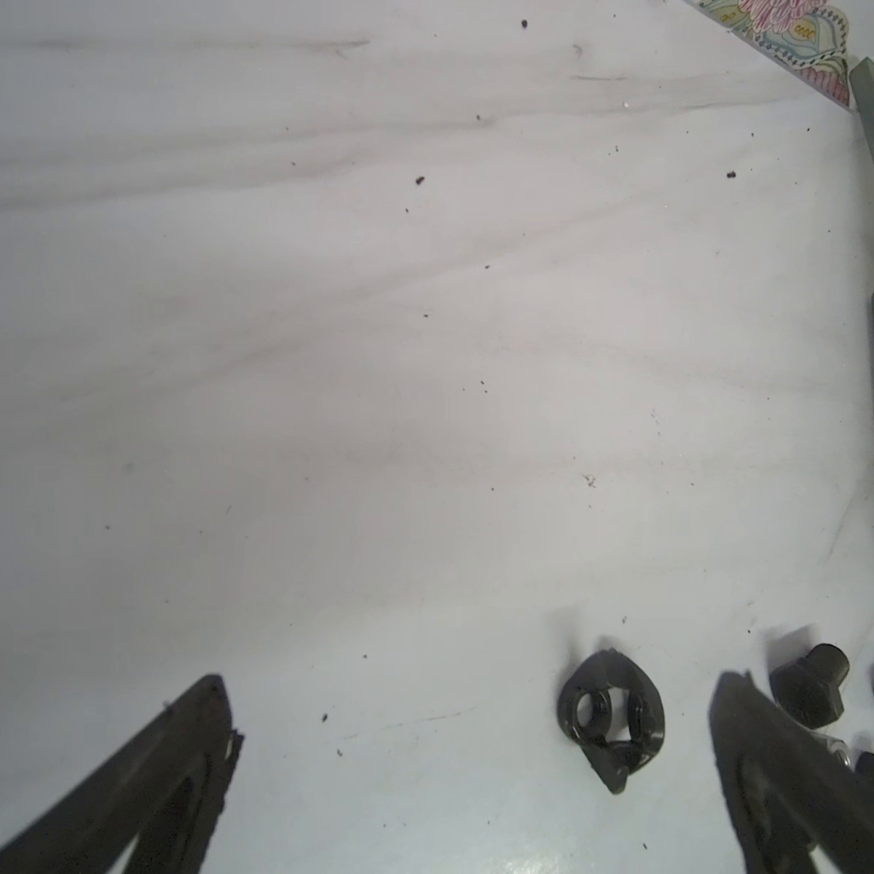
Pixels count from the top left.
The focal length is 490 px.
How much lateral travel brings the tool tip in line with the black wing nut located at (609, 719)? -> 4.8 centimetres right.
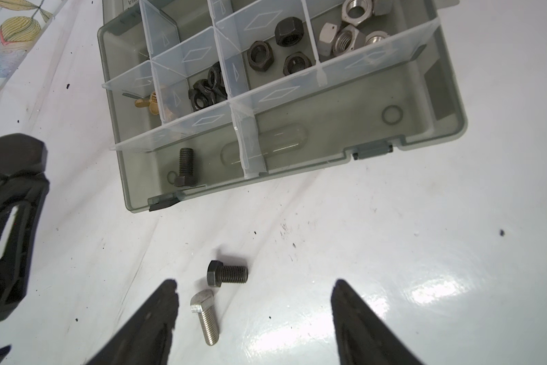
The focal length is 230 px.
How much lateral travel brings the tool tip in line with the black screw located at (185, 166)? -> 7.6 centimetres left.
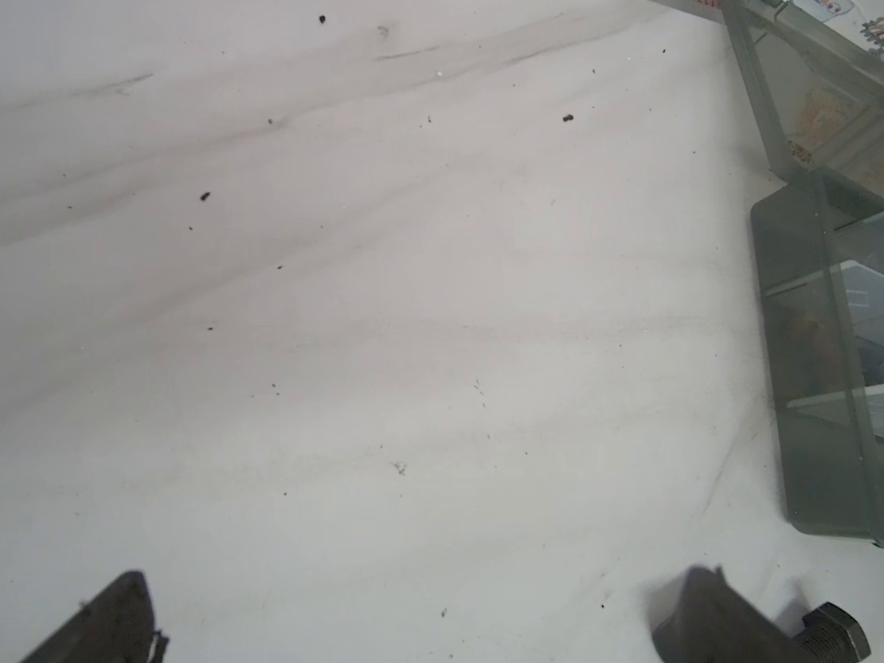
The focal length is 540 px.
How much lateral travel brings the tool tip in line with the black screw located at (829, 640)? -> 19.2 centimetres right.
